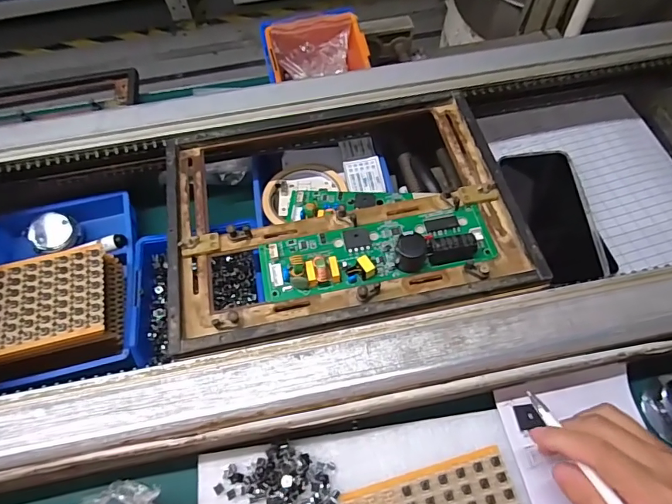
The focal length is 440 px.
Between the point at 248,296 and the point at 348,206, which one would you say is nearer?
the point at 248,296

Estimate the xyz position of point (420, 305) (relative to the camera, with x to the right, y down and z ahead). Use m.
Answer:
(0.065, 0.041, 0.340)

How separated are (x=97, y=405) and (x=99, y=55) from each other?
1.886 m

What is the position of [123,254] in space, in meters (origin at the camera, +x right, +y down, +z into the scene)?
(-0.221, 0.003, 0.464)

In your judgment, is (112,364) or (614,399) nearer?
(614,399)

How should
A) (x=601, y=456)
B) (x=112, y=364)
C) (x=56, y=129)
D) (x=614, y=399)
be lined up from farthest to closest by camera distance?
(x=56, y=129), (x=112, y=364), (x=614, y=399), (x=601, y=456)

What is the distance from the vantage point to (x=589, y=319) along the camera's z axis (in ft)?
1.062

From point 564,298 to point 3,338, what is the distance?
1.491ft

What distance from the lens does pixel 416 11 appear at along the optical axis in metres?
1.968

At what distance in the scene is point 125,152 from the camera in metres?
0.450

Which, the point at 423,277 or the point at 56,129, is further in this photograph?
the point at 56,129

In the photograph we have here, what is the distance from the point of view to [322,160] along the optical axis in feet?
1.724

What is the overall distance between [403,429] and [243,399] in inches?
5.01

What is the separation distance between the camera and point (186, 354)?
329mm

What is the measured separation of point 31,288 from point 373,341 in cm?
31.0

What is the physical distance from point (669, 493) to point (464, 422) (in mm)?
130

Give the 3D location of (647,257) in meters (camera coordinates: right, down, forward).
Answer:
(0.323, 0.006, 0.459)

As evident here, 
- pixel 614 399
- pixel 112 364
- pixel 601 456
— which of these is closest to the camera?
pixel 601 456

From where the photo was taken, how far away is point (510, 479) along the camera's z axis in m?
0.326

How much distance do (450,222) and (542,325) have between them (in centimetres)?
11.3

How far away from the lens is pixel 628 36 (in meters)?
0.480

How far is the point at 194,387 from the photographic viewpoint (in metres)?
0.309

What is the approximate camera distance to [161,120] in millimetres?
445
